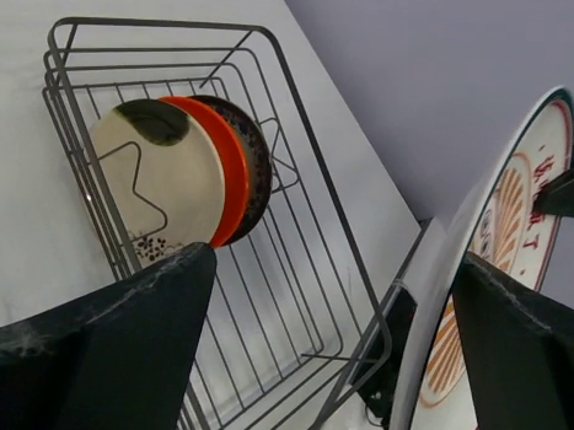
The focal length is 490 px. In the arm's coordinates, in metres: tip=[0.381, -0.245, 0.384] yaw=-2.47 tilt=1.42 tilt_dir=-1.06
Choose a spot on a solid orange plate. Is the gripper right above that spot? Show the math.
Solid orange plate: at (219, 130)
Going straight down, the gripper lands at: (2, 358)
Error right in the image ≈ 0.077 m
Error up in the image ≈ 0.187 m
Image right, in the arm's axes = (cos(yaw), sin(yaw)) = (cos(-2.47), sin(-2.47)) = (-0.783, -0.622)
Image up, in the arm's axes = (-sin(yaw), cos(yaw)) = (0.622, -0.783)
Move = error right × image right + error up × image up = 0.077 × (-0.783, -0.622) + 0.187 × (0.622, -0.783) = (0.056, -0.194) m
New position = tip + move = (0.381, -0.245) + (0.056, -0.194) = (0.437, -0.439) m
Distance to move = √(0.056² + (-0.194)²) = 0.202 m
Lined up (within 0.02 m)? 0.202 ≥ 0.02, so no
